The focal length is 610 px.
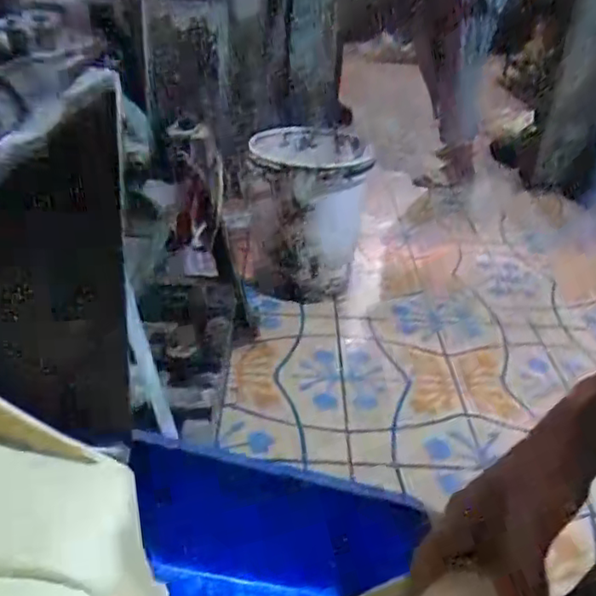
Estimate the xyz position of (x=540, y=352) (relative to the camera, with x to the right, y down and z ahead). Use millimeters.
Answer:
(563, 126, 1426)

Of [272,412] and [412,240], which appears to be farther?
[412,240]

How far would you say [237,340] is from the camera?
139.1 centimetres

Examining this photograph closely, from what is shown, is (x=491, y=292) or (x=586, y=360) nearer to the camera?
(x=586, y=360)

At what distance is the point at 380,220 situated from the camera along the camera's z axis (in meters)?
1.907

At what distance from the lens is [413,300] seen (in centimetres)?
167.7

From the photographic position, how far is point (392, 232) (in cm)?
189.9

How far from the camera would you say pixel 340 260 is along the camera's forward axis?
1.569 metres

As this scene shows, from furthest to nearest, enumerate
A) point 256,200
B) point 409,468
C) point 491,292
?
point 491,292
point 256,200
point 409,468

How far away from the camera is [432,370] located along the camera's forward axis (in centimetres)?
133.8

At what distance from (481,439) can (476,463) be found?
0.171ft

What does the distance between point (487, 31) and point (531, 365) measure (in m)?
1.604

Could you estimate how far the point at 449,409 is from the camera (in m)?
1.288

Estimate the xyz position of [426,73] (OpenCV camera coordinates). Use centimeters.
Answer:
(48.9, -85.0, 232.5)

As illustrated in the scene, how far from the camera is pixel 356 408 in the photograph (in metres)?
1.238

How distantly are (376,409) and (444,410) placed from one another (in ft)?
0.501

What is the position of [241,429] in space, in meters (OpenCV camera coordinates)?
(-0.107, 0.248, 1.159)

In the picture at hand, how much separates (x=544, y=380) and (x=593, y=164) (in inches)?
41.67

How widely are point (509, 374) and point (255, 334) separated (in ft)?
1.914

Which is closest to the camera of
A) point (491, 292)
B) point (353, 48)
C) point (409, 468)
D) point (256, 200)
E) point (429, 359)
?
point (409, 468)

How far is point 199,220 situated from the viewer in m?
1.072

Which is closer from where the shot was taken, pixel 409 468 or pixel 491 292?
pixel 409 468

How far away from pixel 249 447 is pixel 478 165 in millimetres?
1886
